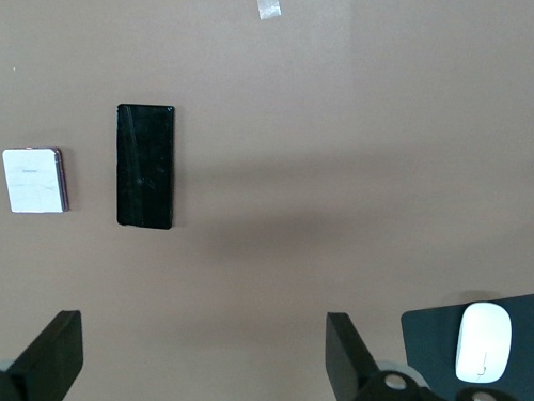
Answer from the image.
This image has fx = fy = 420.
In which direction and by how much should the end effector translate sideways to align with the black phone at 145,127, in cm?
left 9.6 cm
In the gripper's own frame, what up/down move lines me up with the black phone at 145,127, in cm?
up 7.7 cm
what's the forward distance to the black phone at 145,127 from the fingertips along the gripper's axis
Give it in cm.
around 35.9 cm
